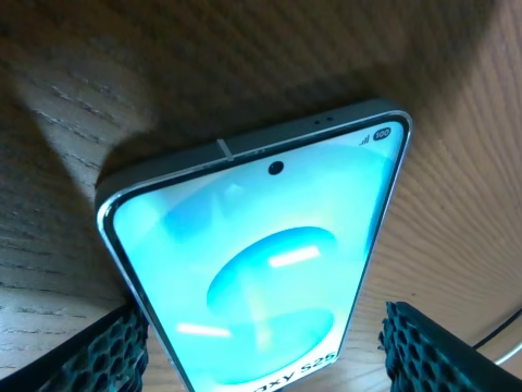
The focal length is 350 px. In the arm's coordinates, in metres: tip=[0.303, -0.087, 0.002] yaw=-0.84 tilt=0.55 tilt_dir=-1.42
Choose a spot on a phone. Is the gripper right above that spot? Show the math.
Phone: at (240, 219)
Spot straight below the gripper: (247, 301)
Offset right in the picture ≈ 0.000 m
Offset up in the picture ≈ 0.034 m
Picture right, in the arm's axes = (cos(yaw), sin(yaw)) = (cos(-0.84), sin(-0.84)) = (0.667, -0.745)
Picture up, in the arm's axes = (-sin(yaw), cos(yaw)) = (0.745, 0.667)
Move = offset right × picture right + offset up × picture up = 0.000 × (0.667, -0.745) + 0.034 × (0.745, 0.667) = (0.025, 0.023) m
Target = tip + move = (0.303, -0.087) + (0.025, 0.023) = (0.328, -0.064) m
Length of the move = √(0.025² + 0.023²) = 0.034 m
Lined up (within 0.02 m)? 0.034 ≥ 0.02, so no
